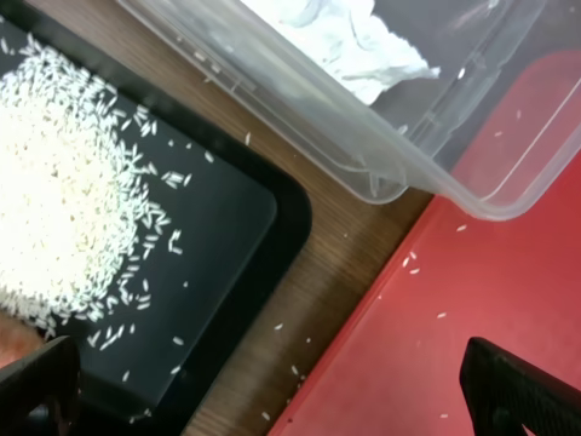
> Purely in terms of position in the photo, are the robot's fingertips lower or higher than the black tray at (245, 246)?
Lower
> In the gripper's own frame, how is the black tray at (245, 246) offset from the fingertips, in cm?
1.7 left, 4.6 down, 13.4 forward
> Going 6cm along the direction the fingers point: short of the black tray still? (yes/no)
Yes
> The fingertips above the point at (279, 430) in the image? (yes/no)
Yes
